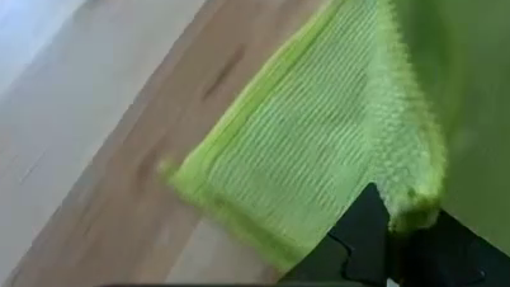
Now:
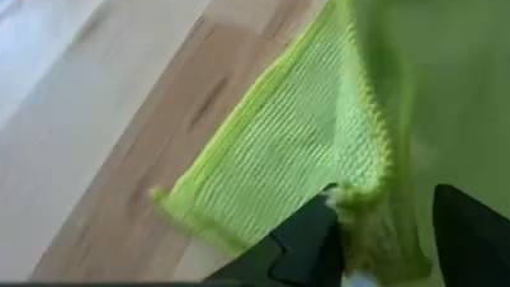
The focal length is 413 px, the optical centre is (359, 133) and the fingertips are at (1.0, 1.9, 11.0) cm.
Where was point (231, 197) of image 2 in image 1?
[244, 174]
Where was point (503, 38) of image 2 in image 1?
out of view
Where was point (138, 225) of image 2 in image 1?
[145, 200]
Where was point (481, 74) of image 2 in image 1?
out of view
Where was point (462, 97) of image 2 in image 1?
[499, 78]
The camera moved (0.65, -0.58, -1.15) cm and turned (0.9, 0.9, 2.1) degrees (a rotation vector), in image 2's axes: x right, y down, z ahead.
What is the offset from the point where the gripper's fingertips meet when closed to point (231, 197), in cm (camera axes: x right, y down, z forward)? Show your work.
In image 1: (244, 174)
Lens distortion: small
With the camera's turn undone = (244, 174) rotated by (-0.9, -0.9, -2.1) degrees = (238, 185)
Parallax in y = 185 - 197 = -12 px
Pixels from centre = 185 - 133 = 52 px
Depth = (focal length · move down - pixels from centre · move ahead) / parallax = (413 · (-0.58) - 52 · (-1.15)) / (-12) = (-239.54 - (-59.8)) / (-12) = -179.74 / (-12) = 15.0 cm
Right of the camera = (x - centre x) · depth / focal length = (231 - 359) · 15.0 / 413 = -4.6 cm
Down from the camera = (y - centre y) · depth / focal length = (197 - 133) · 15.0 / 413 = 2.3 cm
Offset = (right, down, depth) - fingertips = (-4.6, 2.3, 15.0) - (1.0, 1.9, 11.0) = (-5.6, 0.4, 4.0) cm
Between the fingers? no
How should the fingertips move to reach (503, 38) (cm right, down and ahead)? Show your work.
In image 1: out of view, so can't triangulate
Estimated depth ≈ 17.7 cm
Right of the camera = (x - centre x) · depth / focal length = (503 - 359) · 17.7 / 413 = 6.2 cm
Down from the camera = (y - centre y) · depth / focal length = (38 - 133) · 17.7 / 413 = -4.1 cm
Offset = (right, down, depth) - fingertips = (6.2, -4.1, 17.7) - (1.0, 1.9, 11.0) = (5.2, -6.0, 6.7) cm
Between the fingers? no
